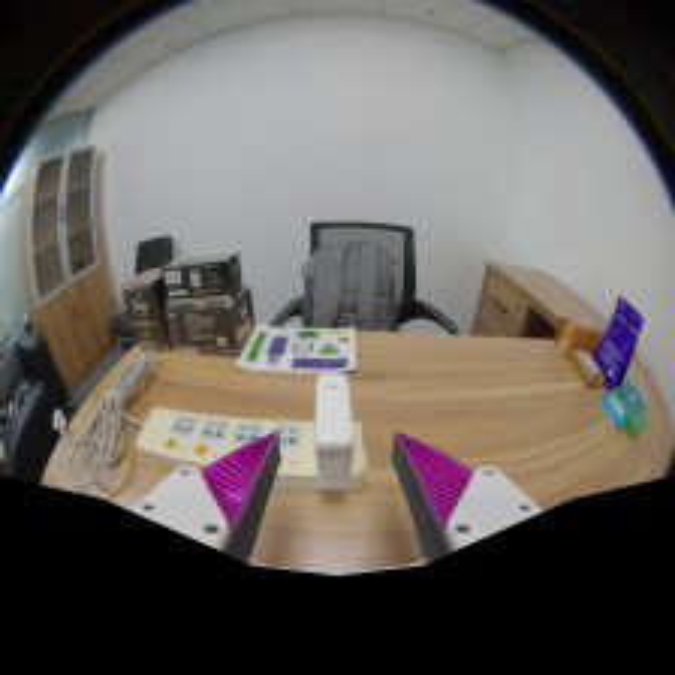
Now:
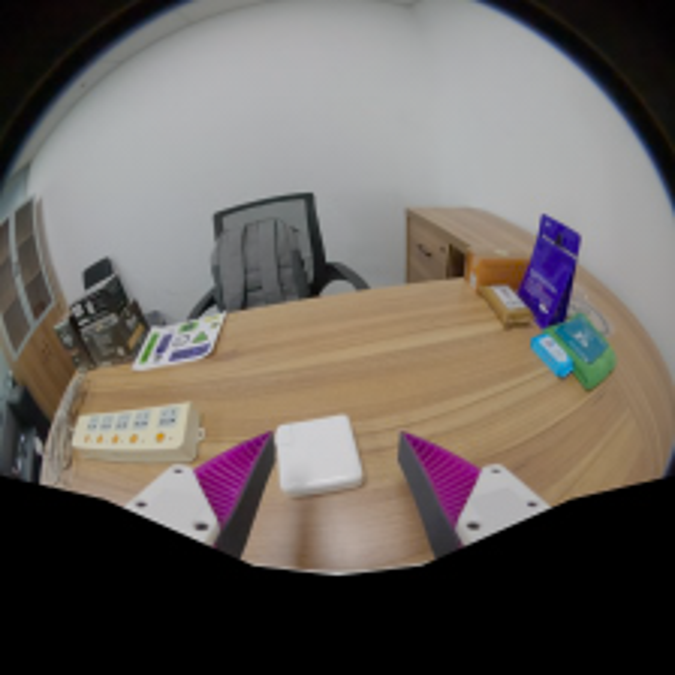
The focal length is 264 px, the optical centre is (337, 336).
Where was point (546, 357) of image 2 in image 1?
[612, 411]
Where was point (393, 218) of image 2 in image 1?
[465, 267]
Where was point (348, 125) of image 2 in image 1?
[441, 167]
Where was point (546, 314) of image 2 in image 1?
[612, 379]
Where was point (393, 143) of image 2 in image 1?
[478, 193]
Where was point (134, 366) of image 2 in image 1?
[238, 362]
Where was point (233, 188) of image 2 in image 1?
[321, 203]
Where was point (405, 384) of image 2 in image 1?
[535, 423]
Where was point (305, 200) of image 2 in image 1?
[405, 234]
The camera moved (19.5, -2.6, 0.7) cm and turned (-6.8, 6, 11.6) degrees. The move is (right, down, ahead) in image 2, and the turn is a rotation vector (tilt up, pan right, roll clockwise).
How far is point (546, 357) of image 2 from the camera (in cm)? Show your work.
Same point in image 1: (612, 411)
Lens distortion: too large to triangulate
Depth: about 30.9 cm
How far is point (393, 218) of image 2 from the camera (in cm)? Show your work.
Same point in image 1: (465, 267)
Lens distortion: too large to triangulate
Depth: about 150.2 cm
